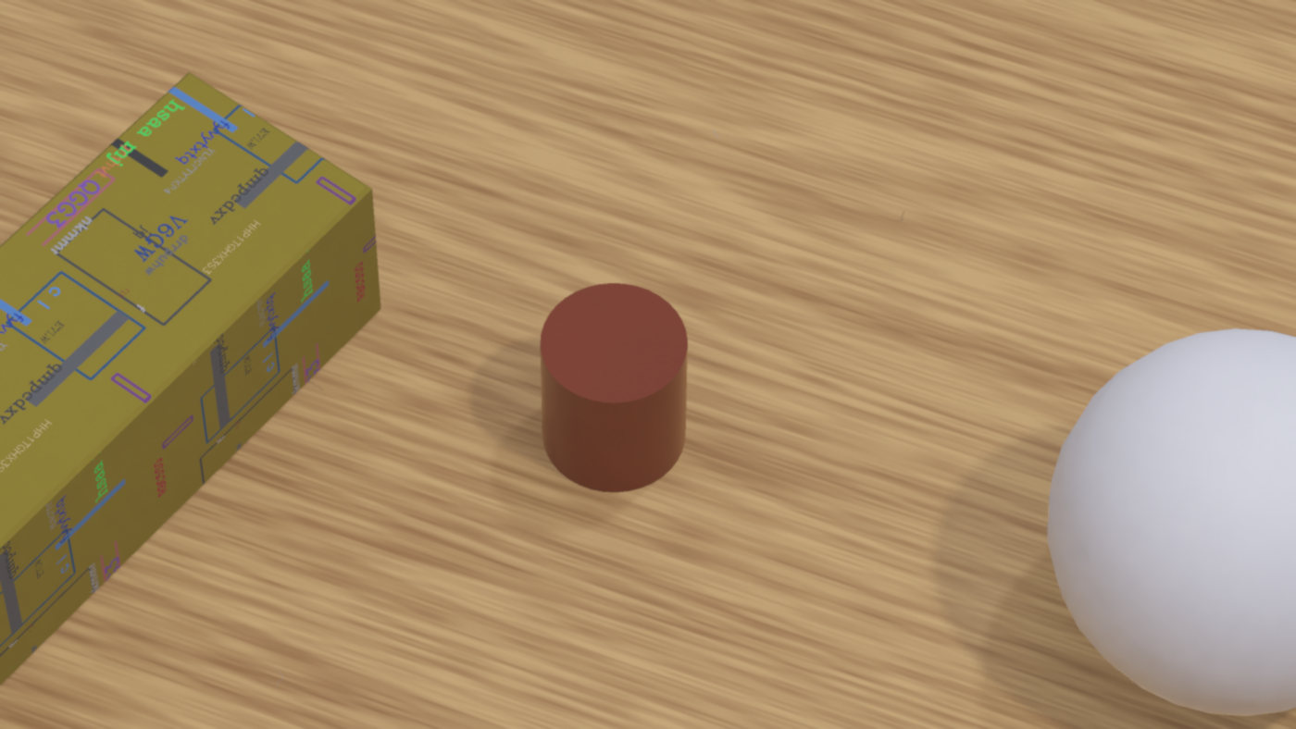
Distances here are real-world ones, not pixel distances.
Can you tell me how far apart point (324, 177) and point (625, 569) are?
0.09 m

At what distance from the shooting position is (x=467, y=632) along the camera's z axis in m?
0.79

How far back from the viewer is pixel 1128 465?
2.419 ft

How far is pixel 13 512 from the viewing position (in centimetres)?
75.4

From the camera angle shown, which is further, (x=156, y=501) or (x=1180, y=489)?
(x=156, y=501)

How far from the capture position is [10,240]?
788 millimetres

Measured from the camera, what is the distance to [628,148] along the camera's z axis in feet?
2.79

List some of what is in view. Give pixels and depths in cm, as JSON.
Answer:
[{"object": "cylinder", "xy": [614, 387], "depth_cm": 78.2}]

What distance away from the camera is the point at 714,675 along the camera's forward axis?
78.1 centimetres

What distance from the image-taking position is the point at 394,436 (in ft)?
2.66

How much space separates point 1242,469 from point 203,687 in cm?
18.9

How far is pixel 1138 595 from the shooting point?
0.74m

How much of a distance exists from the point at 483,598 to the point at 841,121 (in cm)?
12.9

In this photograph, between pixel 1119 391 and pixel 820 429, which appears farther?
pixel 820 429

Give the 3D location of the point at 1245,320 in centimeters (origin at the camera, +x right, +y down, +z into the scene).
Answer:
(11.2, -0.8, 82.7)

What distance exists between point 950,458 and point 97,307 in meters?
0.16

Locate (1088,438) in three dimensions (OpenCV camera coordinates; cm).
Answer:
(7.5, 1.3, 74.8)
